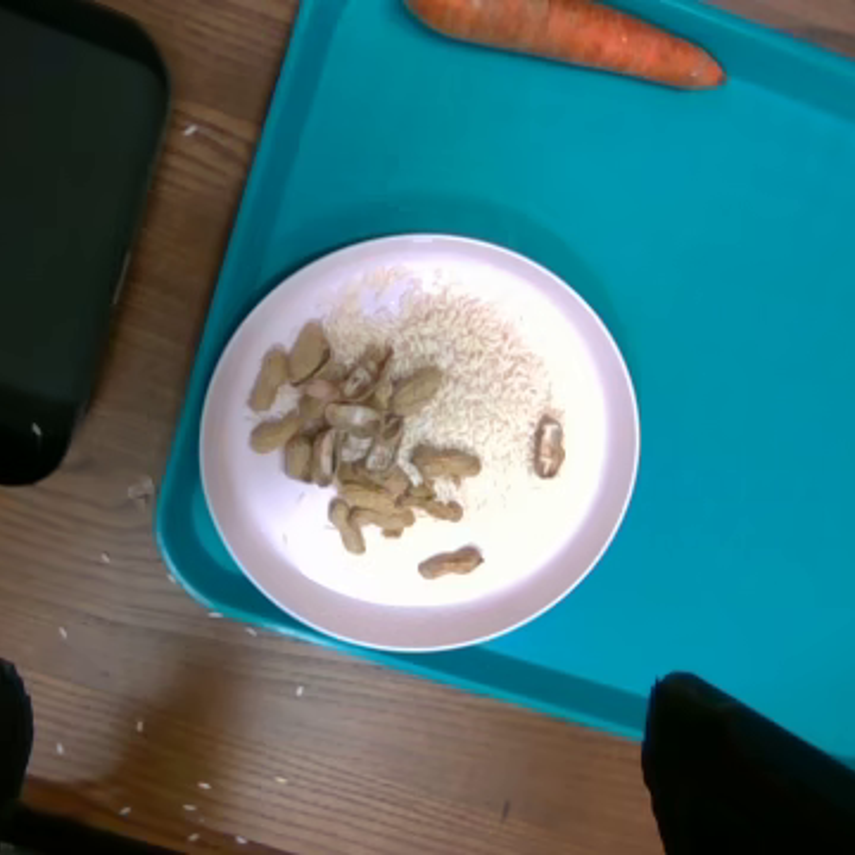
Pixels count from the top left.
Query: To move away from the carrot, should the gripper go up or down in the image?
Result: Down.
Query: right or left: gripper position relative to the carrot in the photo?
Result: Left.
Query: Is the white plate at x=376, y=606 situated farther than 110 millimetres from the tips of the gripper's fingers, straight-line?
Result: Yes.
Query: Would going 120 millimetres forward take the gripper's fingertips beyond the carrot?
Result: No.
